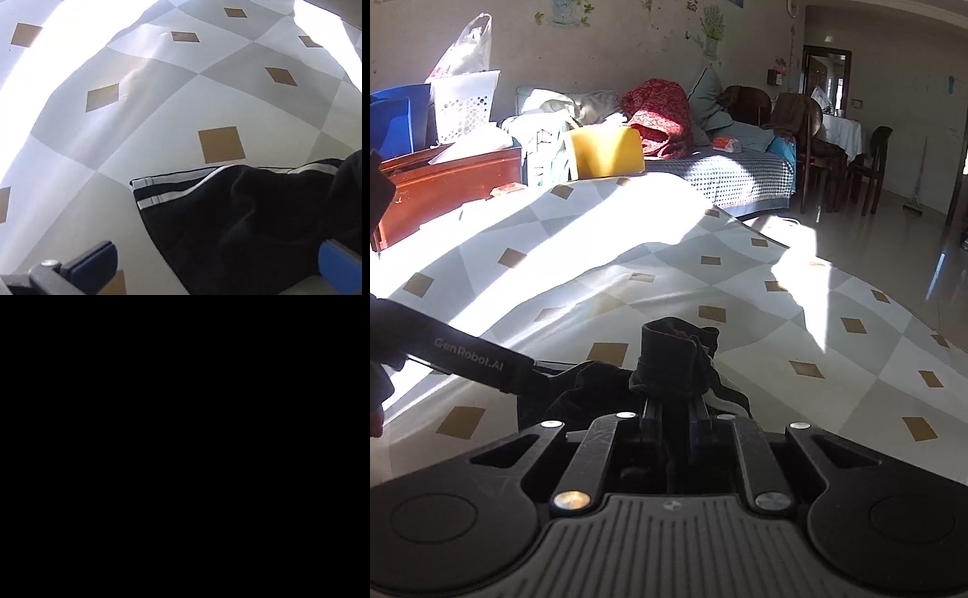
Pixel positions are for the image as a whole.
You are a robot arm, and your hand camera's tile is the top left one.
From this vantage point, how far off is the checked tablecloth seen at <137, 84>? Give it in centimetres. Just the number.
38.2
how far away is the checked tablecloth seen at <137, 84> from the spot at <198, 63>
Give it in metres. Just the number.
0.091
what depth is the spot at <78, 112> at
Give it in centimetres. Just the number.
36.1
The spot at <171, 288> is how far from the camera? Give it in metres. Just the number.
0.210
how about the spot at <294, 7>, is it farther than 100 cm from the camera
no
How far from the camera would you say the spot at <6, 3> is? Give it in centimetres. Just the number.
38.8
